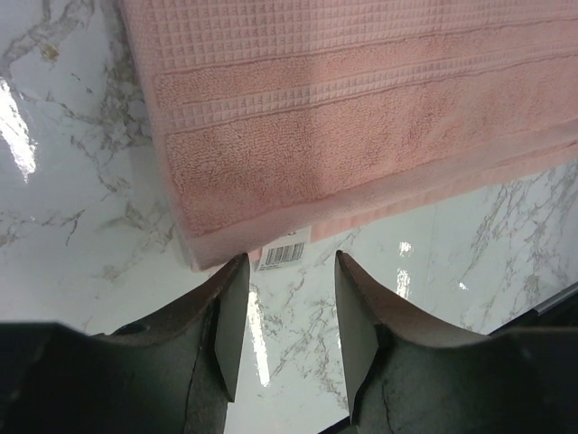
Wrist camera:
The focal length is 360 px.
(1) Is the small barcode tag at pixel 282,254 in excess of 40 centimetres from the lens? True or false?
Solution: False.
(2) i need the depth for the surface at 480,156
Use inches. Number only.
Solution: 9.3
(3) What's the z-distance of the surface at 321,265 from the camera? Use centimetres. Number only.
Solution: 22.0
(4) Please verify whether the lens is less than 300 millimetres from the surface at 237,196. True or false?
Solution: True.
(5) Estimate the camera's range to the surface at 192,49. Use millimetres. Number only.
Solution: 132
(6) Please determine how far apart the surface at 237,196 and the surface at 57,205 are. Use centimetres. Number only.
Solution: 7.2
